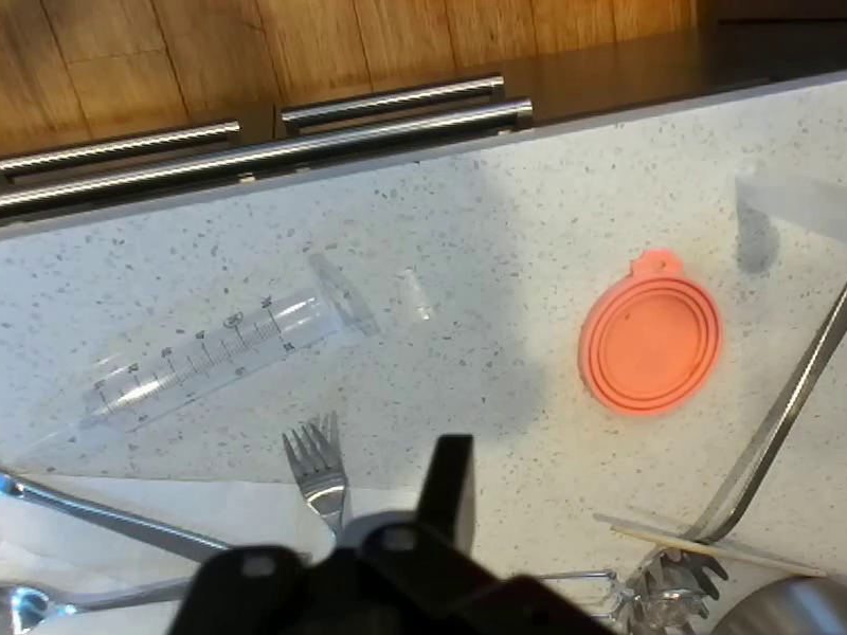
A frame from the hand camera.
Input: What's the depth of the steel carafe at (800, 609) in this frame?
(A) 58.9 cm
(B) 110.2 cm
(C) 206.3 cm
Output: A
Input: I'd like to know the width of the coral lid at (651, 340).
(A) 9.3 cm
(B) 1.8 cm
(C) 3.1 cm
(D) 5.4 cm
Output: A
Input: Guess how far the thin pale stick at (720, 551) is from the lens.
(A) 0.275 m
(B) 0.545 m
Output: B
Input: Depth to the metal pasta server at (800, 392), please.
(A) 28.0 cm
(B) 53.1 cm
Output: B
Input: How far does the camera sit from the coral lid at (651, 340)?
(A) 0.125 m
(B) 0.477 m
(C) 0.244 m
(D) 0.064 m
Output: B
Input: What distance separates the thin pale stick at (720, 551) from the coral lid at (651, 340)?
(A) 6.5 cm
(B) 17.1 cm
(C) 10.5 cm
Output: B
